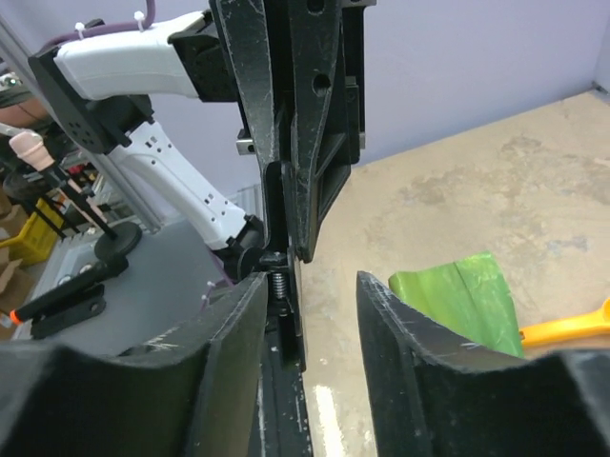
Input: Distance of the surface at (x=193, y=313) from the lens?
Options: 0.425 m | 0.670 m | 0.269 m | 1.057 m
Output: 0.670 m
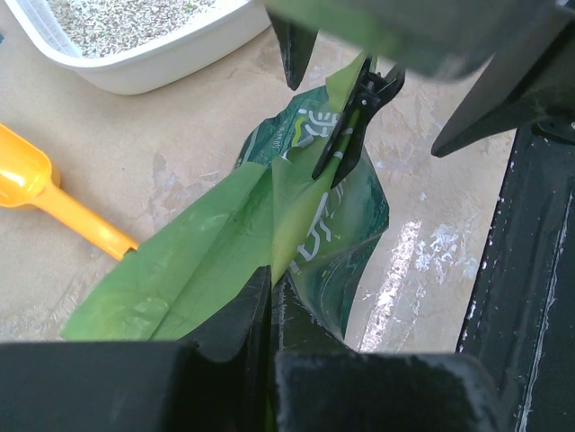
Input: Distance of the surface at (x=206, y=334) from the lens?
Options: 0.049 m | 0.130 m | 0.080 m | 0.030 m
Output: 0.080 m
